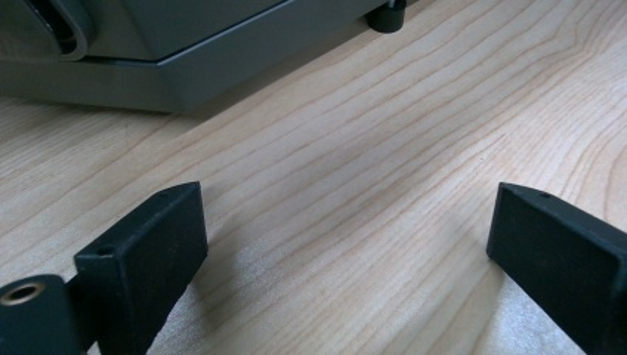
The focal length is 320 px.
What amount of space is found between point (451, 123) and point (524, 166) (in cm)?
3.8

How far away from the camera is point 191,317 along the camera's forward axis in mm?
107

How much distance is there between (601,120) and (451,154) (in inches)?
3.30

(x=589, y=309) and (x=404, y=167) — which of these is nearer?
(x=589, y=309)

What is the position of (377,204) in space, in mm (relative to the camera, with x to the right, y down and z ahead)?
(27, 11, 134)

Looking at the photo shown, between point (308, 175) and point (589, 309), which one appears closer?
point (589, 309)

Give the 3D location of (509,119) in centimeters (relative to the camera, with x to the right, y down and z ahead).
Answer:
(10.0, -3.0, 16.3)

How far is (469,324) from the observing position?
0.109 metres

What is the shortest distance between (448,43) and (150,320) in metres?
0.210

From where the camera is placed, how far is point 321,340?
10.5 centimetres

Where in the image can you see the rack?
(170, 70)

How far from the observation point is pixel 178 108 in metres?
0.134

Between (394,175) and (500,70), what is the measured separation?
0.105 metres

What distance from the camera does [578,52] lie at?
19.8 cm

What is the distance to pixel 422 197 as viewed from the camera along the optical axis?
0.442 feet

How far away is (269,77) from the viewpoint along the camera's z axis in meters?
0.177

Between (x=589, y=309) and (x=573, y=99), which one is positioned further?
(x=573, y=99)

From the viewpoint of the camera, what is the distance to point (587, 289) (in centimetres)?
6.9
